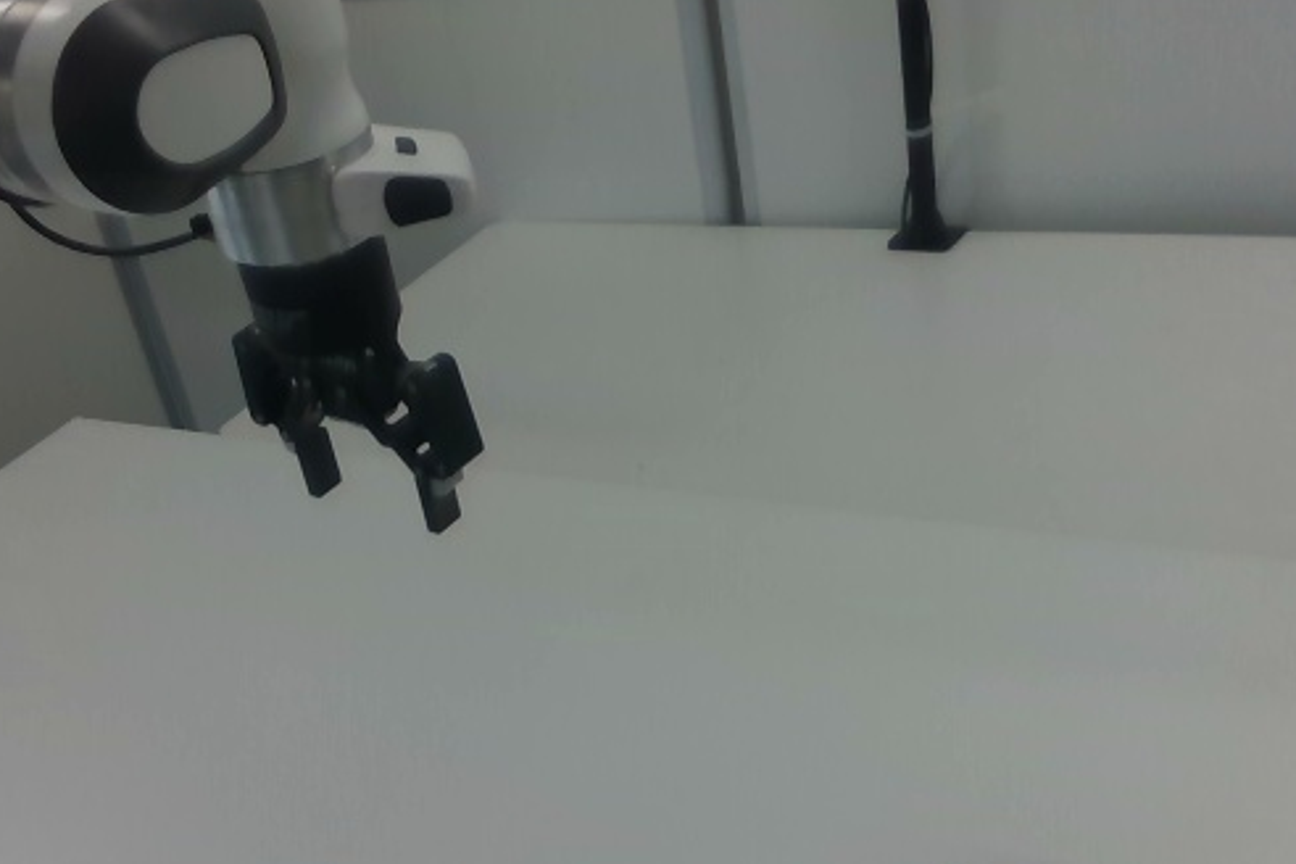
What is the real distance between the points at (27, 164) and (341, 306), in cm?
17.0
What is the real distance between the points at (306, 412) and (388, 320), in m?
0.09
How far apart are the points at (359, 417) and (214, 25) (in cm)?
22.9
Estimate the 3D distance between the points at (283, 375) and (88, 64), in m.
0.28
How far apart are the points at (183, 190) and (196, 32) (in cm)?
6.5
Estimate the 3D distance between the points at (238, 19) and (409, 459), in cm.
24.6
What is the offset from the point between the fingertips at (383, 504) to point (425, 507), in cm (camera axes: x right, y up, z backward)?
2.8, -0.3, 4.3
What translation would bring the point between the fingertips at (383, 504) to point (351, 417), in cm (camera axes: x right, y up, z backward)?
-1.0, 4.5, 4.9
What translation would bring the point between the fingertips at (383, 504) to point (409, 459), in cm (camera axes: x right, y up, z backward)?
2.2, 2.1, 6.1
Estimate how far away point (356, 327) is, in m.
0.80
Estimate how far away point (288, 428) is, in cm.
89.3
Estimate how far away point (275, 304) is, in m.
0.79
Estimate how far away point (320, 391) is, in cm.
85.6
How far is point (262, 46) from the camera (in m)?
0.69
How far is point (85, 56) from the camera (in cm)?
64.0
